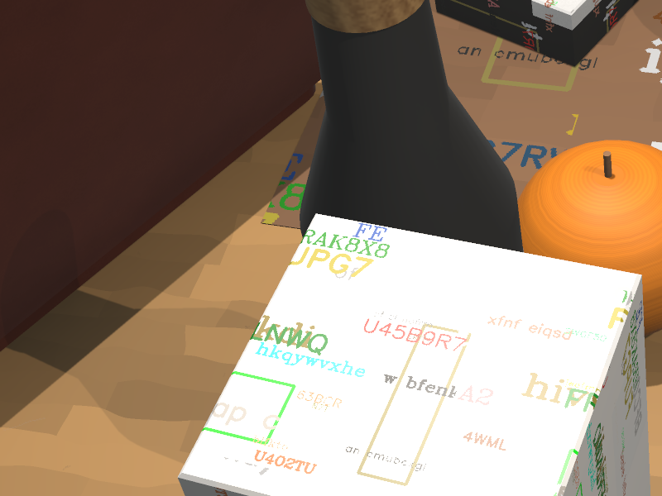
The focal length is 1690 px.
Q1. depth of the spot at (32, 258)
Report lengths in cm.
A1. 60.9

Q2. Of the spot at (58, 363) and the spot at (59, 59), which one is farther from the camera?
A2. spot at (58, 363)

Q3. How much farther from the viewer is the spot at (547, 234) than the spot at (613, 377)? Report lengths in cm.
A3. 22.7

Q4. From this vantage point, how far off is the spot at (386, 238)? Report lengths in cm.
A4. 35.5

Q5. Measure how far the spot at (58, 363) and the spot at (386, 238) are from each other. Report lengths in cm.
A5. 29.9

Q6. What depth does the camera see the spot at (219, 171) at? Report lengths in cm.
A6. 67.8

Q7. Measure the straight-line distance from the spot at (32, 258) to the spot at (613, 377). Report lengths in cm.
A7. 32.4

